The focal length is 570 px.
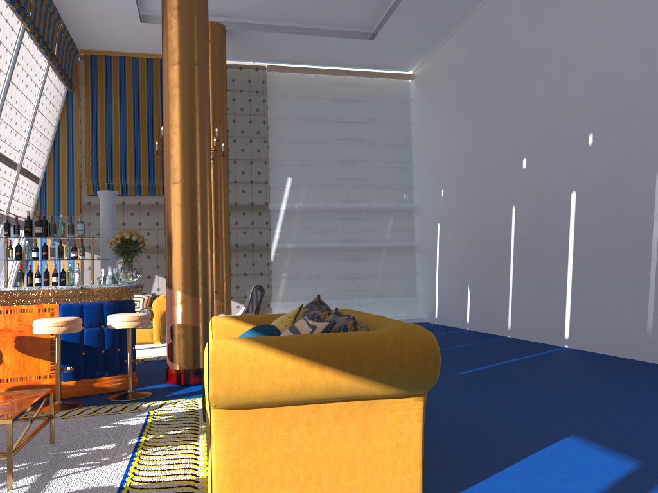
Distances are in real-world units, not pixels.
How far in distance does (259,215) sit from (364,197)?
237cm

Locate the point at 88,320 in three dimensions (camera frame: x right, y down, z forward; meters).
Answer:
(-2.45, 0.66, 5.53)

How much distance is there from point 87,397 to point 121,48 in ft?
27.9

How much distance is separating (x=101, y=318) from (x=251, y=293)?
336cm

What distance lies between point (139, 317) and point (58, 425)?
1.21m

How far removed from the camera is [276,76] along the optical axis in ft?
41.1

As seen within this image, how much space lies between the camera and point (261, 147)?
12.5 metres

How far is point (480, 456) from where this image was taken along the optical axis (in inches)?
131

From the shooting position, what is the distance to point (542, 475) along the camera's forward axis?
9.82 feet

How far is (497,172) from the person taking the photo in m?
9.72

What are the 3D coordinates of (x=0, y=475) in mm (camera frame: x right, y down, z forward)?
(-1926, 1263, 3227)

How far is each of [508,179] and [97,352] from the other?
22.1ft

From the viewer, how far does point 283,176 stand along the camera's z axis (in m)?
12.5

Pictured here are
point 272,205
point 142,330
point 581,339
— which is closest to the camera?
point 581,339

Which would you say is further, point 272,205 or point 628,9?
point 272,205

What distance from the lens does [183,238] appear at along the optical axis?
233 inches

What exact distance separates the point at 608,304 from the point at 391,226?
252 inches

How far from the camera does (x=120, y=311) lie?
18.8 ft

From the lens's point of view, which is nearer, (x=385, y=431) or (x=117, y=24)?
(x=385, y=431)

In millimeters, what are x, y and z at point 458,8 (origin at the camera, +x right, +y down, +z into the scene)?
(2109, -4398, 10267)

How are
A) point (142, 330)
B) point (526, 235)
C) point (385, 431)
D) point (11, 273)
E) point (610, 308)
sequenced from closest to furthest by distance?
1. point (385, 431)
2. point (11, 273)
3. point (610, 308)
4. point (526, 235)
5. point (142, 330)

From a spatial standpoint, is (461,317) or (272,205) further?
(272,205)

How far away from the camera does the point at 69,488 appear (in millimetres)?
2990
